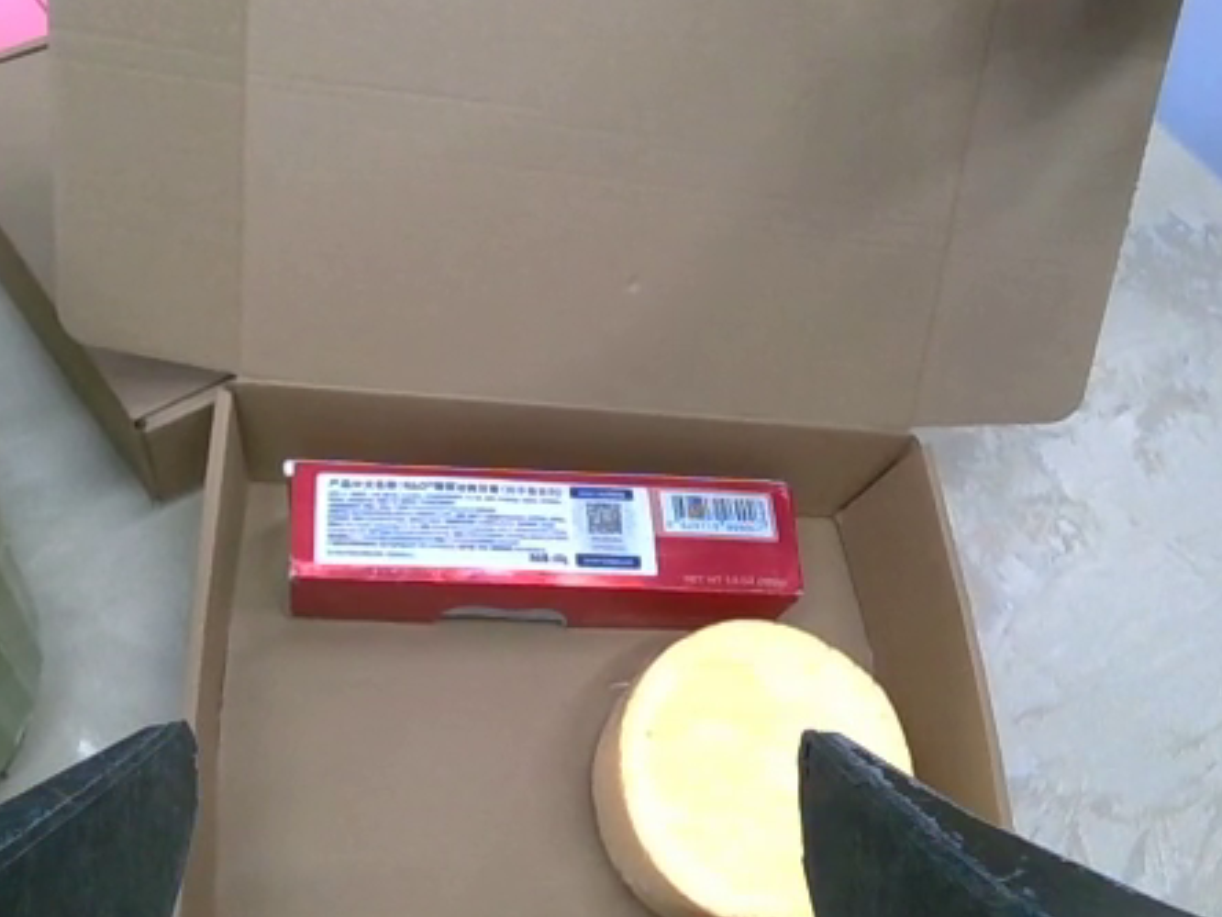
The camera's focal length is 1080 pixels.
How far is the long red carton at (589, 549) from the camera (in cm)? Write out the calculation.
Real size: about 18.2 cm
Endpoints: (293, 538), (799, 558)
Size in the image = sqrt((799 - 293)^2 + (558 - 538)^2) = 506 px
Distance = focal length * real size / size in the image = 1080 * 18.2 / 506 = 38.8 cm
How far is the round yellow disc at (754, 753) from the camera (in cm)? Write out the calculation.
Real size: about 10.9 cm
Endpoints: (658, 912), (821, 643)
Size in the image = sqrt((821 - 658)^2 + (912 - 643)^2) = 315 px
Distance = focal length * real size / size in the image = 1080 * 10.9 / 315 = 37.4 cm
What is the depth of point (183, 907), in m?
0.304
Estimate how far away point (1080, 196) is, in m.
0.373
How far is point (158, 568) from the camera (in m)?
0.393
